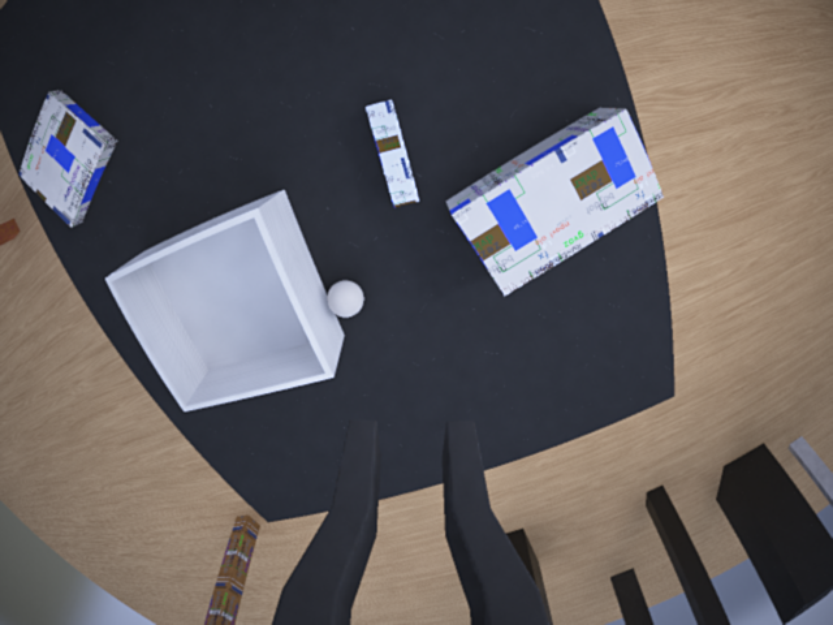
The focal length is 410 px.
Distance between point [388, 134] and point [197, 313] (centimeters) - 31.6 cm
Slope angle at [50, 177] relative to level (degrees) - 0 degrees
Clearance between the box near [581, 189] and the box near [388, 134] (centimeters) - 3.0 cm
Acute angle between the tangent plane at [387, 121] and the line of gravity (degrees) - 90 degrees
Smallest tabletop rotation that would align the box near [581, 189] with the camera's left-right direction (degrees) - 34 degrees
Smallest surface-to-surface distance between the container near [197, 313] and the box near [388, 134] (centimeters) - 10.7 cm
